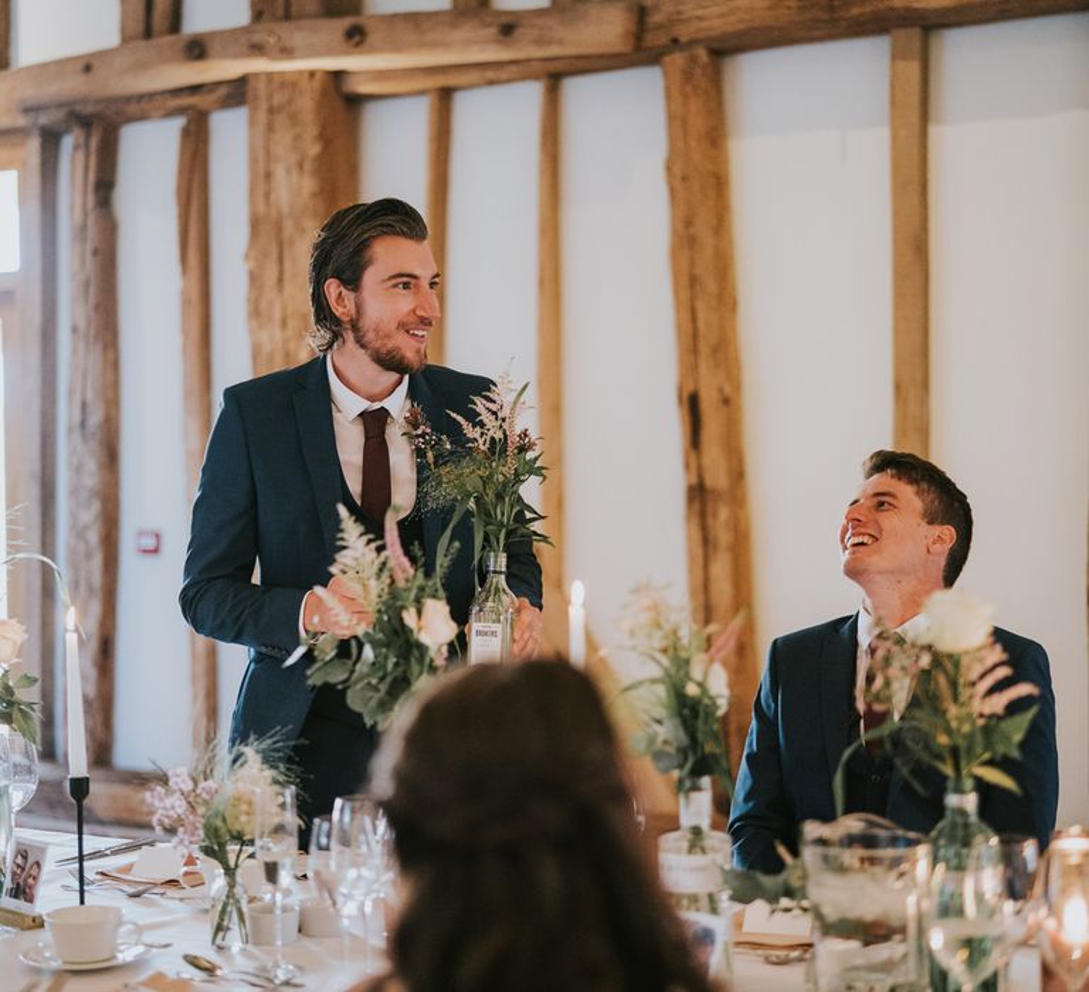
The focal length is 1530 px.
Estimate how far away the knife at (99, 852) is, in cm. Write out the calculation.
Edge pixels: (55, 863), (155, 840)
True size across the line of sight: about 17.3 cm
Apparent size = sqrt((155 - 55)^2 + (863 - 840)^2) = 103 px
Depth = focal length * true size / apparent size = 1530 * 17.3 / 103 = 257.0 cm
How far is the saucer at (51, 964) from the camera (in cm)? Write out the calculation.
Edge pixels: (18, 956), (143, 956)
True size across the line of sight: about 15.9 cm
Apparent size = 143 - 18 = 125 px
Depth = focal length * true size / apparent size = 1530 * 15.9 / 125 = 194.6 cm
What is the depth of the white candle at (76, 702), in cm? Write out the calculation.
Edge pixels: (67, 608), (78, 777)
True size across the line of sight: about 23.6 cm
Apparent size = sqrt((78 - 67)^2 + (777 - 608)^2) = 169 px
Depth = focal length * true size / apparent size = 1530 * 23.6 / 169 = 213.7 cm
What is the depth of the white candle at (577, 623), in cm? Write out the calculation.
Edge pixels: (576, 579), (577, 665)
True size across the line of sight: about 11.7 cm
Apparent size = sqrt((577 - 576)^2 + (665 - 579)^2) = 86 px
Depth = focal length * true size / apparent size = 1530 * 11.7 / 86 = 208.2 cm
